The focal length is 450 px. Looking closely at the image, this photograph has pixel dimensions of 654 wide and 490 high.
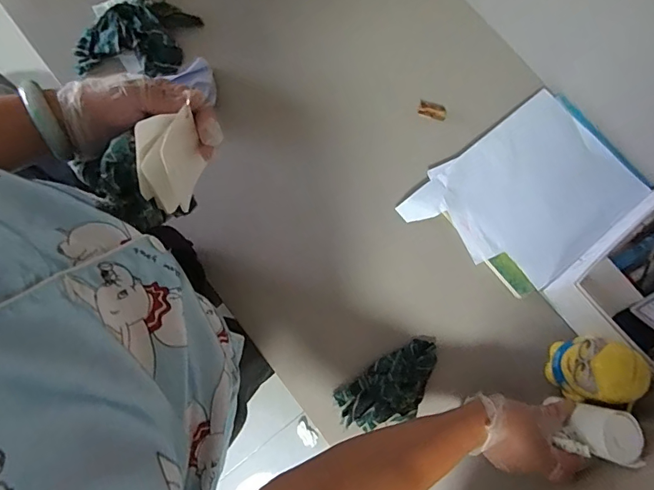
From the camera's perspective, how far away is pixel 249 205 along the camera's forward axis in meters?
0.603

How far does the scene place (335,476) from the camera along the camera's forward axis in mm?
388

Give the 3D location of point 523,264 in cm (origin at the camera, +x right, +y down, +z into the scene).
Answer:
(26.6, 2.7, 60.2)

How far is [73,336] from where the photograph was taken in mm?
235

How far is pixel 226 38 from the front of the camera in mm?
678

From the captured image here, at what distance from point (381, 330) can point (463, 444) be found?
0.182 metres

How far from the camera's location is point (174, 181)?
38.0cm

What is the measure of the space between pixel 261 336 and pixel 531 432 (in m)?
0.348

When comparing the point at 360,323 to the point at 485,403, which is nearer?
the point at 485,403

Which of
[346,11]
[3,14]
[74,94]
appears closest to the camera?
[74,94]

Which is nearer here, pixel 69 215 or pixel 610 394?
pixel 69 215

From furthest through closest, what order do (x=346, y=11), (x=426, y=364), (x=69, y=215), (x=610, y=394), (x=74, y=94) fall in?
1. (x=346, y=11)
2. (x=426, y=364)
3. (x=610, y=394)
4. (x=74, y=94)
5. (x=69, y=215)

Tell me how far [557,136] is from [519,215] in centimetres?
13.4

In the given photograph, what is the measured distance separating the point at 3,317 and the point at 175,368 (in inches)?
4.68

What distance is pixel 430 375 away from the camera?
22.83 inches

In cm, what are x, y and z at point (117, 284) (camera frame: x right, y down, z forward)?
(-14.3, 2.7, 30.4)

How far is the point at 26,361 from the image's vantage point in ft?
0.693

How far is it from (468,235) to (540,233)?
102 mm

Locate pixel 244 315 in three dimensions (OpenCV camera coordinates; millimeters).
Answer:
(-112, 96, 606)

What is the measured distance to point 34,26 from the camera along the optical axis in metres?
1.064

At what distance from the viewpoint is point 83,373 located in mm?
228

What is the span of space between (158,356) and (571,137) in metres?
0.622

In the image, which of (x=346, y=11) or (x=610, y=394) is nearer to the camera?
(x=610, y=394)
